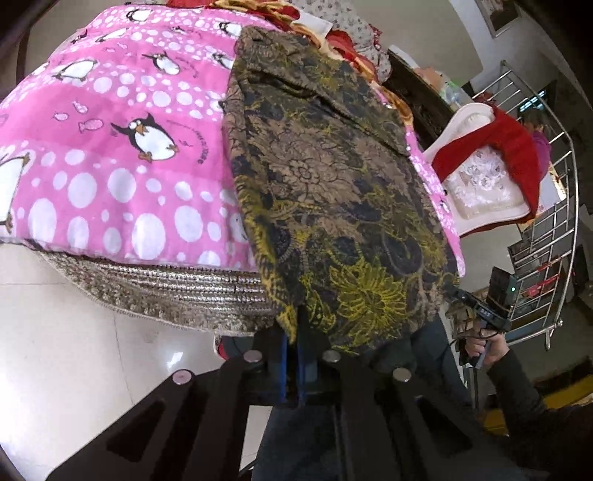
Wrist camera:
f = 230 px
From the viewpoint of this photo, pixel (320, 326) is 145 millimetres away.
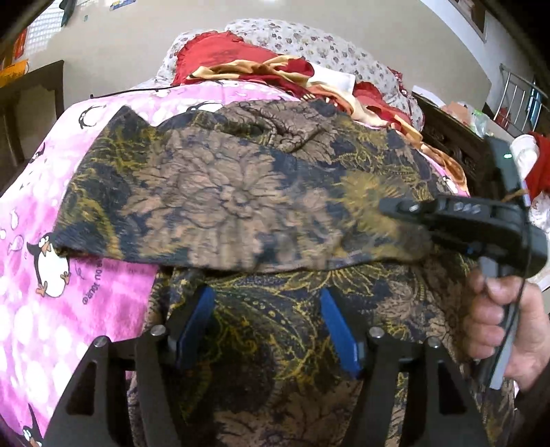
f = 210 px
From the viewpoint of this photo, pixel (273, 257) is 129 millimetres away.
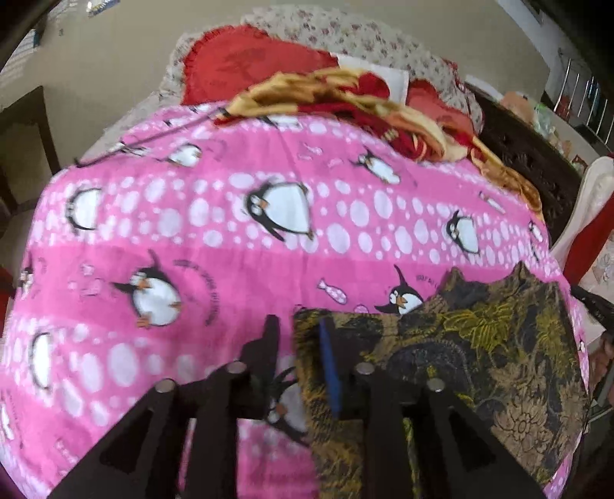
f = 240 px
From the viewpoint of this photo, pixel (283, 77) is 251 millimetres away.
